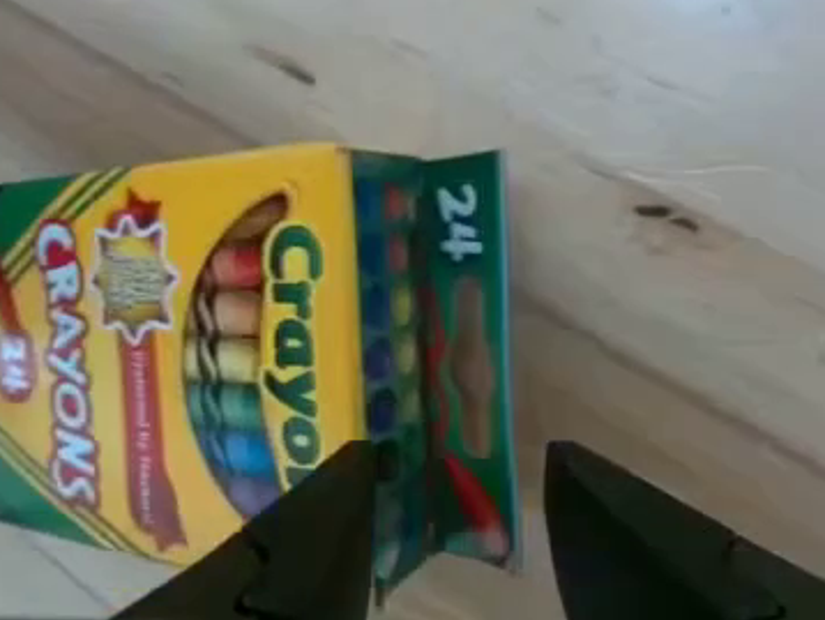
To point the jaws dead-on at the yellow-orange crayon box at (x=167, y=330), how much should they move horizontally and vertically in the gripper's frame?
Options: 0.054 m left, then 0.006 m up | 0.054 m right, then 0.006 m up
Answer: 0.054 m left, then 0.006 m up
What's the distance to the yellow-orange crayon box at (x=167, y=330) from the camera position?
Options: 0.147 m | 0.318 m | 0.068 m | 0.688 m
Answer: 0.147 m
